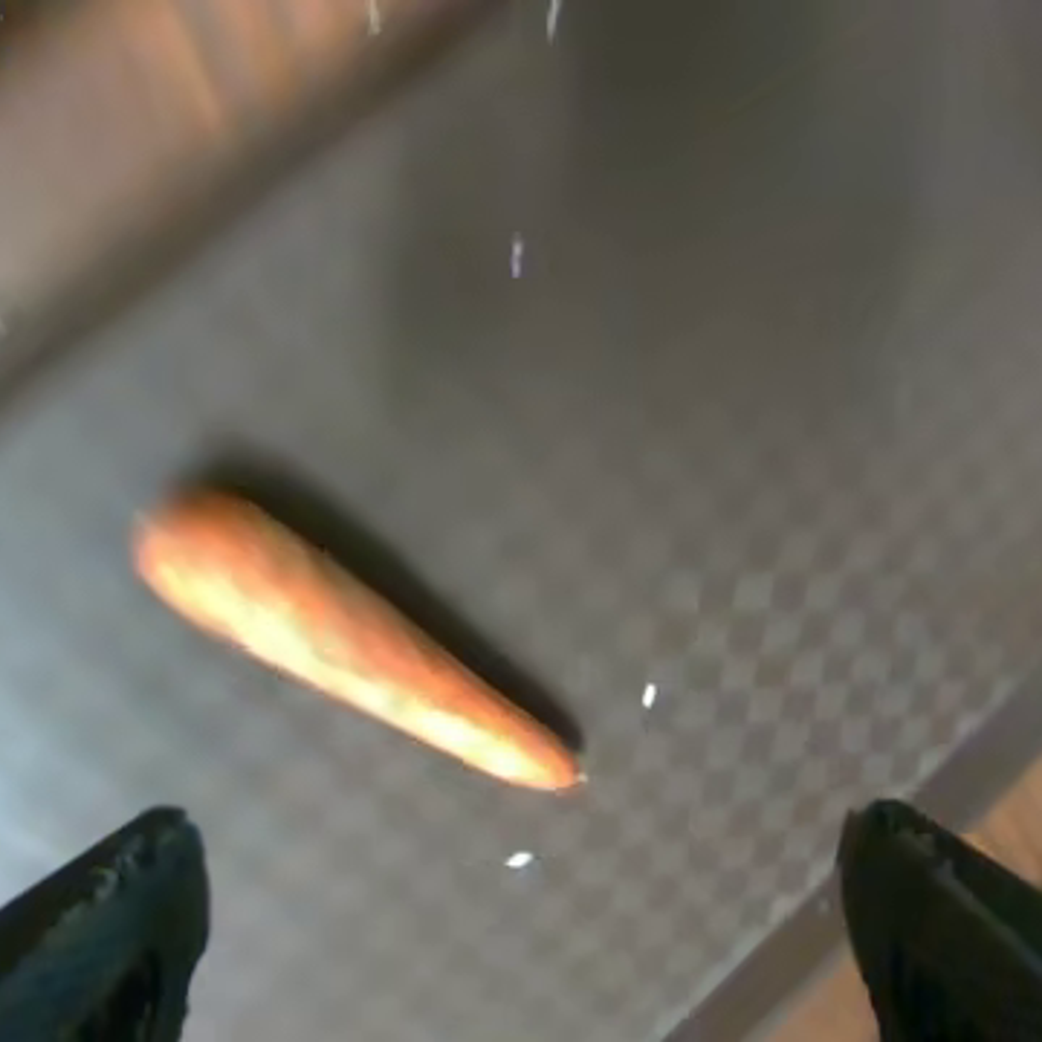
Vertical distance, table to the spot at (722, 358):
0 mm
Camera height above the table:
223 mm
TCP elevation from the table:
145 mm
